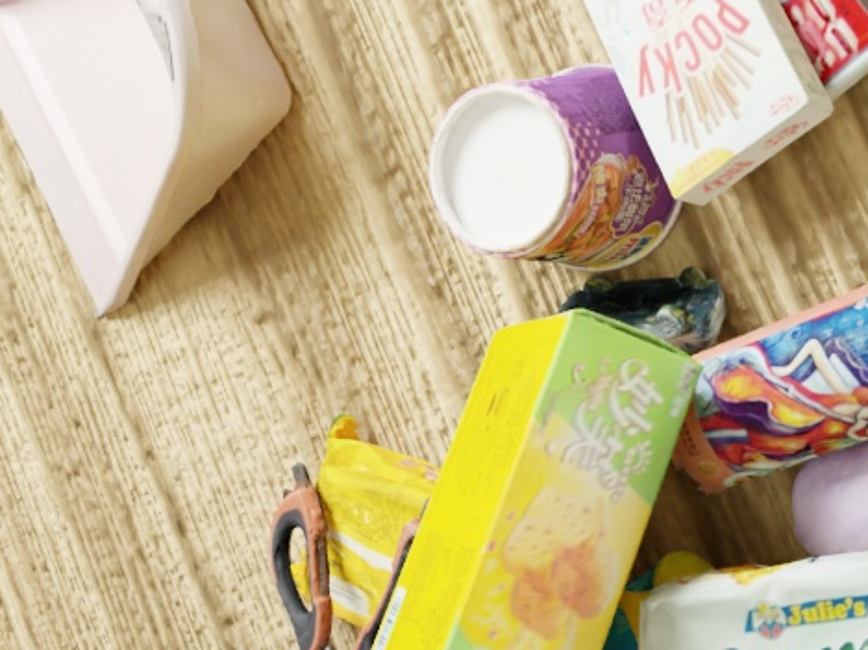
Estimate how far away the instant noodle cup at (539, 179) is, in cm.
85.1
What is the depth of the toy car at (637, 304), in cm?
86.7
